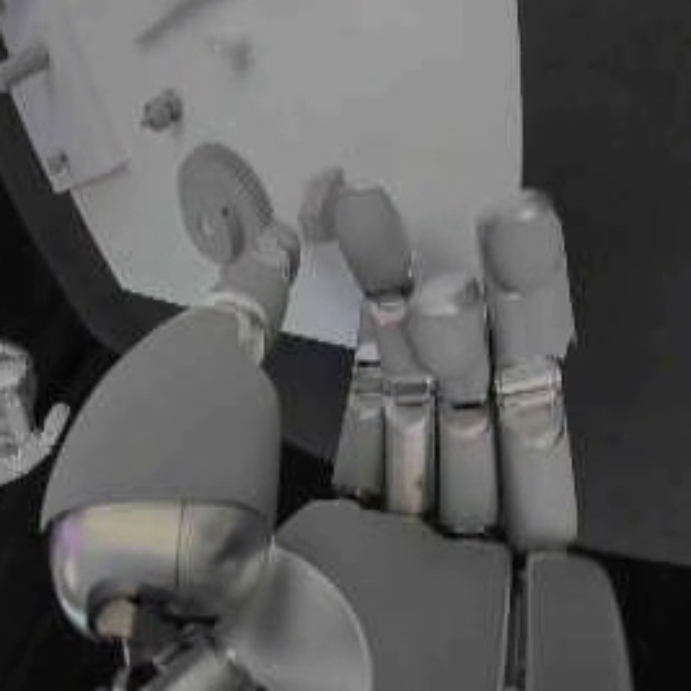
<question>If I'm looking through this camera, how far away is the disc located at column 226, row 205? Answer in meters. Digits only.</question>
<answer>0.159</answer>
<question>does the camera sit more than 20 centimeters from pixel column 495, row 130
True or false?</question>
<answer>False</answer>
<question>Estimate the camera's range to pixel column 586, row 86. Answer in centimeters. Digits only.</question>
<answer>8.3</answer>
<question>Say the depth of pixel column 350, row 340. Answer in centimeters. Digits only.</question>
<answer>20.5</answer>
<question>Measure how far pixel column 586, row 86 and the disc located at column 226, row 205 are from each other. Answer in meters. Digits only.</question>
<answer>0.155</answer>
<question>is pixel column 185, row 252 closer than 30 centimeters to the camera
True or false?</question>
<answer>True</answer>
